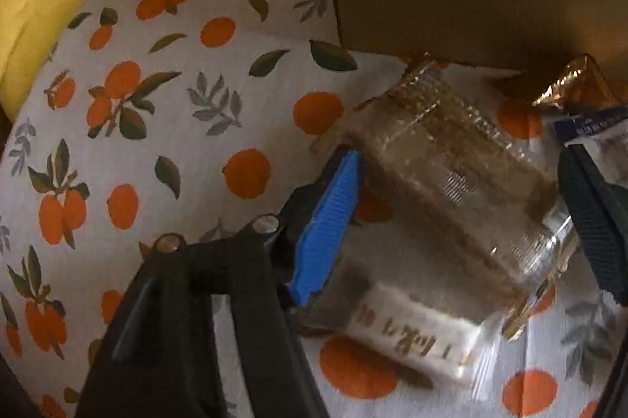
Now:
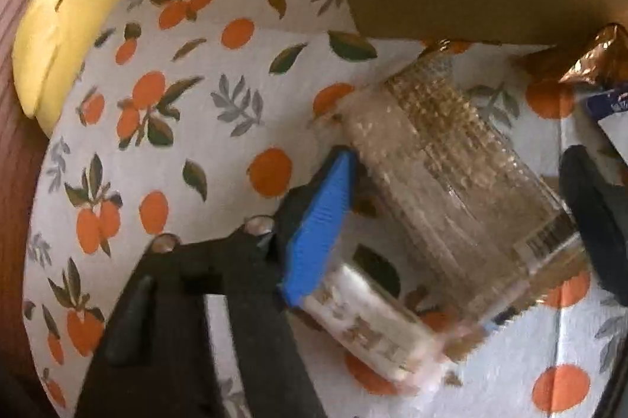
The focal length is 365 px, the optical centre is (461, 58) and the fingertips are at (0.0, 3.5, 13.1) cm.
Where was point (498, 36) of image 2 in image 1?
[472, 59]
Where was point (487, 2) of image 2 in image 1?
[469, 26]
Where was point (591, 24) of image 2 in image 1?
[561, 54]
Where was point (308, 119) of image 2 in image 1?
[287, 123]
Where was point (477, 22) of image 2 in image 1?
[456, 43]
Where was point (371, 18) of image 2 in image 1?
[356, 30]
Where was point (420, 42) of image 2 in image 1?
[399, 58]
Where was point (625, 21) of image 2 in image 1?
[594, 53]
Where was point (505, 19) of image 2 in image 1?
[482, 42]
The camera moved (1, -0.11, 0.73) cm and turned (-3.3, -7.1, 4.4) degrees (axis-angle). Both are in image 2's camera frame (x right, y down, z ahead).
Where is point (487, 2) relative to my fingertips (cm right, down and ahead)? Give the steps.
Same point in image 1: (469, 26)
Lens distortion: small
Without the rotation = (469, 26) rotated by (3.3, 7.1, -4.4) degrees = (511, 2)
Parallax in x = 511 - 487 = 24 px
Pixels from centre = 511 - 461 = 50 px
Depth = (focal length * move right - pixels from centre * move ahead) / parallax = (365 * 1 - 50 * 0.73) / 24 = (365 - 36.5) / 24 = 328.5 / 24 = 13.7 cm
Right of the camera = (x - centre x) * depth / focal length = (487 - 461) * 13.7 / 365 = 1.0 cm
Down from the camera = (y - centre y) * depth / focal length = (2 - 58) * 13.7 / 365 = -2.1 cm
From the fingertips = (right, down, depth) - fingertips = (1.0, -2.1, 13.7) - (0.0, 3.5, 13.1) = (1.0, -5.6, 0.6) cm
Would the fingertips close on that exact spot? no
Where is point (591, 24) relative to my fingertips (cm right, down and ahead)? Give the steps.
Same point in image 1: (561, 54)
Lens distortion: too large to triangulate
Depth ≈ 14.5 cm
Right of the camera ≈ 5.4 cm
Down from the camera ≈ -1.4 cm
From the fingertips = (right, down, depth) - fingertips = (5.4, -1.4, 14.5) - (0.0, 3.5, 13.1) = (5.4, -4.9, 1.4) cm
Would the fingertips close on that exact spot? no
